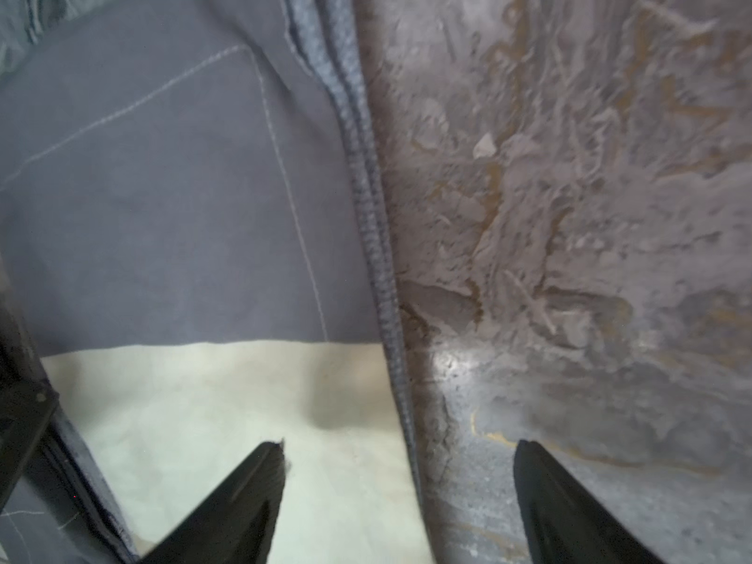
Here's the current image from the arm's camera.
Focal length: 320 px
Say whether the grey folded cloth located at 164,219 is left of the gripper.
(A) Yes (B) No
(A) Yes
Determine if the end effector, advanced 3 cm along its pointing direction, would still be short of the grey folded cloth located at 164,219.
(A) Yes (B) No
(A) Yes
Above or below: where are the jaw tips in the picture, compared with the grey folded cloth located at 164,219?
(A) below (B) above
(A) below
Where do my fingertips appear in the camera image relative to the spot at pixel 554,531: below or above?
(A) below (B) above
(B) above
